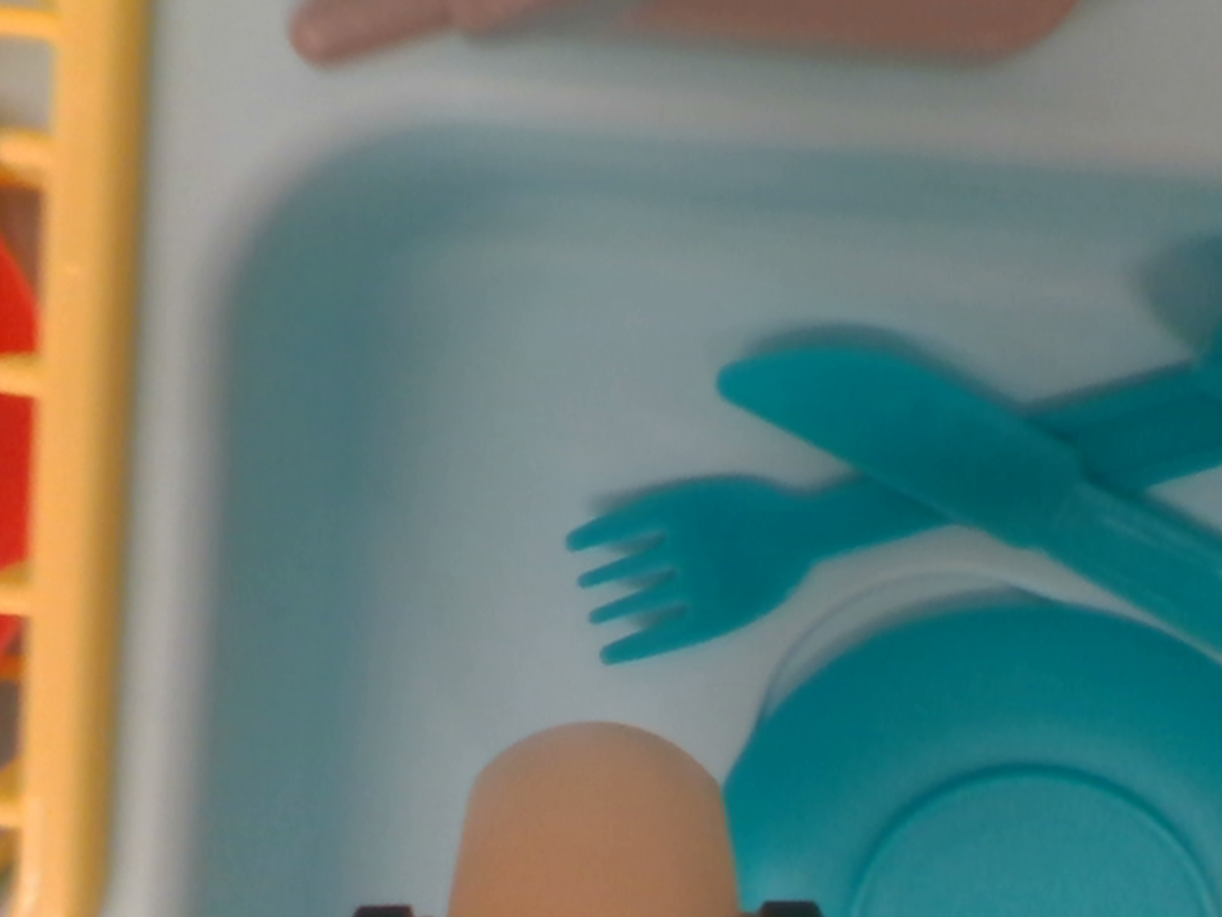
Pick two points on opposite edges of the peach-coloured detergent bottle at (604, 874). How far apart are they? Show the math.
True size: about 2.9 cm
Edges: (454, 874), (733, 874)
Size in the image = 733 - 454 = 279 px
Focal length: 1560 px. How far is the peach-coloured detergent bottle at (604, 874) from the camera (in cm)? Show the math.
Depth = focal length * true size / size in the image = 1560 * 2.9 / 279 = 16.2 cm
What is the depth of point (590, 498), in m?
0.238
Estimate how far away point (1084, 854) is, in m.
0.228
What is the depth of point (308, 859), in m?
0.232
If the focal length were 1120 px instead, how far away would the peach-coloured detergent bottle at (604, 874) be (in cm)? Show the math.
Depth = focal length * true size / size in the image = 1120 * 2.9 / 279 = 11.6 cm
